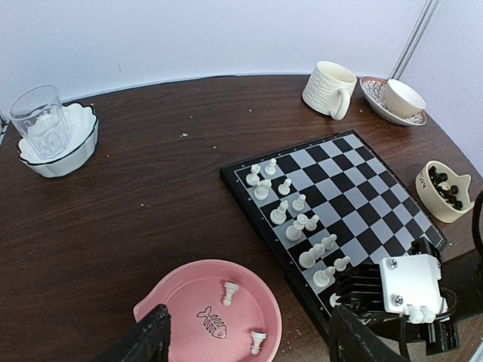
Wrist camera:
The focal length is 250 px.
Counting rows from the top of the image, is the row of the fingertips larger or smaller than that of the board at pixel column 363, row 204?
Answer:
Larger
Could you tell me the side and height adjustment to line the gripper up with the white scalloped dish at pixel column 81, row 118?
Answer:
Left: 279 millimetres; up: 49 millimetres
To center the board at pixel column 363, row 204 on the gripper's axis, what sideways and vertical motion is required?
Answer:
Right: 166 millimetres; down: 77 millimetres
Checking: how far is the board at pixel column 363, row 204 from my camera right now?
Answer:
Around 348 millimetres
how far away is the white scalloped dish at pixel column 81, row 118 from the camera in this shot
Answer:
Around 346 millimetres
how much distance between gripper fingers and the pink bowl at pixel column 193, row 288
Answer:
Around 172 millimetres
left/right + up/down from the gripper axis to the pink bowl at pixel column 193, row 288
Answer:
Left: 59 millimetres; down: 110 millimetres
